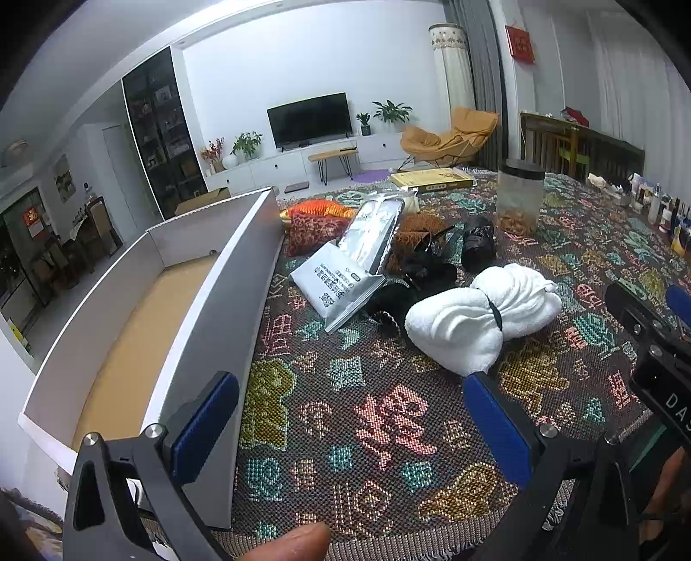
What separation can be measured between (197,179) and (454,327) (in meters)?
3.321

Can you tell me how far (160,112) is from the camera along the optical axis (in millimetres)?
1963

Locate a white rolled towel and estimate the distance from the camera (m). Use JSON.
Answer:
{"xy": [480, 322], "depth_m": 0.200}

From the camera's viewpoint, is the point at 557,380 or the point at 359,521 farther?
the point at 557,380

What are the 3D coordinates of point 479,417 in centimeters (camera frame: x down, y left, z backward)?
(4.8, -5.2, -8.9)

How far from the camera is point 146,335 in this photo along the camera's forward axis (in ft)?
1.070

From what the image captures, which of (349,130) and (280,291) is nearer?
(280,291)

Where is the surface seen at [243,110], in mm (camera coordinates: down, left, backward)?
(-2067, 1171, -2241)

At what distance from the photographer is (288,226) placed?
1.571ft

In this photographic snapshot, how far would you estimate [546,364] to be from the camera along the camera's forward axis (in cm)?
19.9

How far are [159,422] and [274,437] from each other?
10.4 cm

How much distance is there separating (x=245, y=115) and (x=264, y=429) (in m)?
3.160

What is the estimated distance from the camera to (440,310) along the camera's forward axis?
0.643 ft

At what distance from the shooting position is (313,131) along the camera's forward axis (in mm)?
2479

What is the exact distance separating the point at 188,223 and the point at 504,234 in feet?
1.924

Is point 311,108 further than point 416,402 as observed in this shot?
Yes

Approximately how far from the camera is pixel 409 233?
31.3cm

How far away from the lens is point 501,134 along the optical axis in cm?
194.2

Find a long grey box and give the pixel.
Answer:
(182,311)
